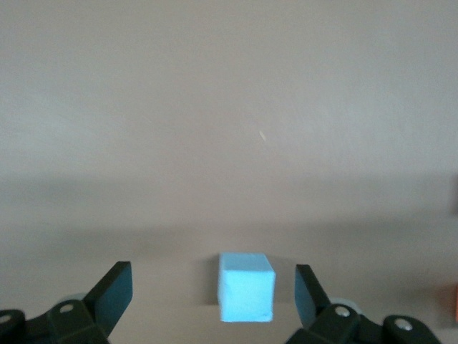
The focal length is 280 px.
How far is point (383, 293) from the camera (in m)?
0.392
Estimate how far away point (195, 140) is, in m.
0.353
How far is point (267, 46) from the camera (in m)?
0.350
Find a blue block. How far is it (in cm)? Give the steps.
Pixel: (245, 286)
Opposite edges: (246, 253), (246, 322)
Size in the image = 322 − 253 = 69 px
Physical size ≈ 8.1 cm
Depth = focal length × physical size ÷ size in the image = 280 × 8.1 ÷ 69 = 32.9 cm
